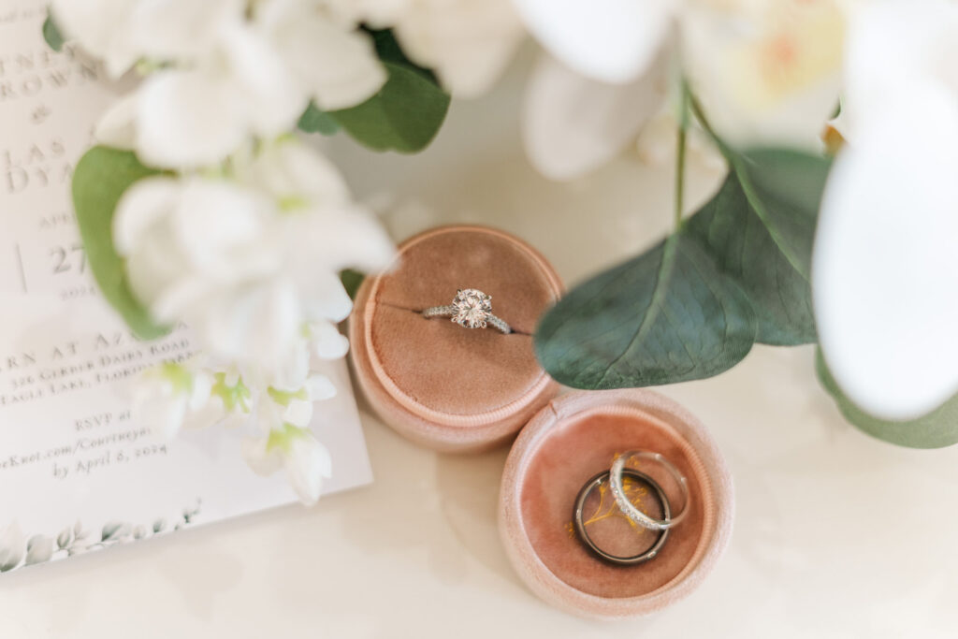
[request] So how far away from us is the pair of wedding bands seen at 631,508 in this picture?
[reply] 0.250 m
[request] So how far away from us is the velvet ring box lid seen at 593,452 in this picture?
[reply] 0.262 m
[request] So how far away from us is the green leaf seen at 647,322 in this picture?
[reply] 0.184 m
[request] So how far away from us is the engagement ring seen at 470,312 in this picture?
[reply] 0.243 m
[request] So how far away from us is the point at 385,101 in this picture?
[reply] 0.189 m
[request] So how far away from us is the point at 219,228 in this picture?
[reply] 0.146 m
